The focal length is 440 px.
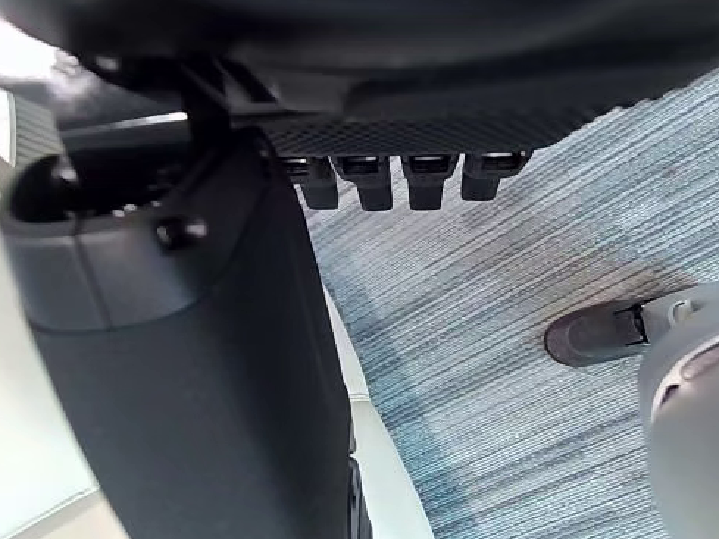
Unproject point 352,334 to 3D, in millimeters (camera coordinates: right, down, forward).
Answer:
(-9, 95, 651)

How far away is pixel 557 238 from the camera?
53.9 cm

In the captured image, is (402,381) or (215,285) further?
(402,381)

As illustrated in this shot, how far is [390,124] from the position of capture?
6.7 centimetres

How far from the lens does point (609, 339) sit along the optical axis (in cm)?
50.0

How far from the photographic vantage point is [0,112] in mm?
648

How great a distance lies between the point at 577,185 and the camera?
532 mm

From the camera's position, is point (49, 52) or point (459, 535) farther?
point (459, 535)

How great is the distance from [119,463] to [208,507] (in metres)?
0.01

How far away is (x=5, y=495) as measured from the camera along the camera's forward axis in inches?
11.02

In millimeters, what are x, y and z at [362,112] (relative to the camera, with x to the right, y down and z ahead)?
(1, -20, 57)

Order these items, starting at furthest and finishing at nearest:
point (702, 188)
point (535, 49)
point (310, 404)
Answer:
point (702, 188)
point (310, 404)
point (535, 49)

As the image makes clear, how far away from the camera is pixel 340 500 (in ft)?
0.26

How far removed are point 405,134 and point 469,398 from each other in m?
0.56

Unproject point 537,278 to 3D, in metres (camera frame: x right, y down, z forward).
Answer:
(0.225, 0.011, 0.547)

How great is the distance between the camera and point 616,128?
517mm

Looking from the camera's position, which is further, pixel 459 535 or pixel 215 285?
pixel 459 535

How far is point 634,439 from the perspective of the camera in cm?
50.9

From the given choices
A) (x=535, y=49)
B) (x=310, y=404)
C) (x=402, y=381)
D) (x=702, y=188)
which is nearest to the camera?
(x=535, y=49)

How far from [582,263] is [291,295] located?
541mm

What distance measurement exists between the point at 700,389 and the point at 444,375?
0.44 metres

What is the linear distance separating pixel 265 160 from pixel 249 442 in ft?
0.13
